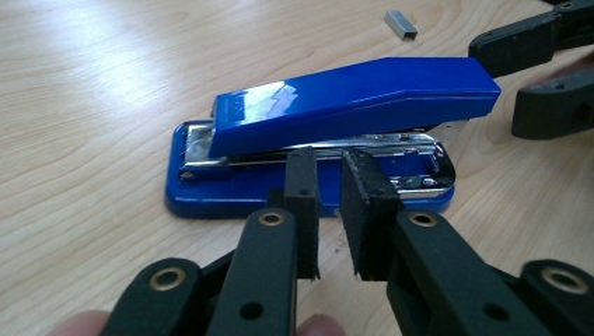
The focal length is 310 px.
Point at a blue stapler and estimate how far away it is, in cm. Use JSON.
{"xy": [353, 105], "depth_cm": 10.9}
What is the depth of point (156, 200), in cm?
13.1
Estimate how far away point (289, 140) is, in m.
0.116
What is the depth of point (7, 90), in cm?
15.9
